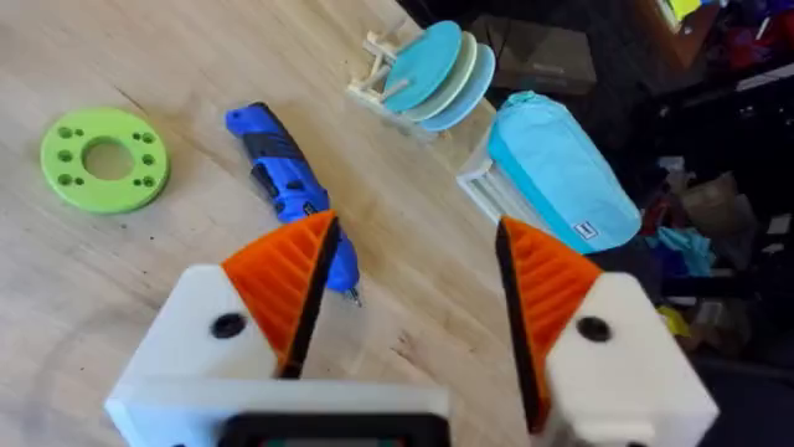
1. Tell me how wide the light blue bag is. Answer in cm.
Approx. 10.1 cm
2. When you look at this picture and think about how far things are from the camera, which would you say is nearer, the screwdriver or the light blue bag?
The screwdriver
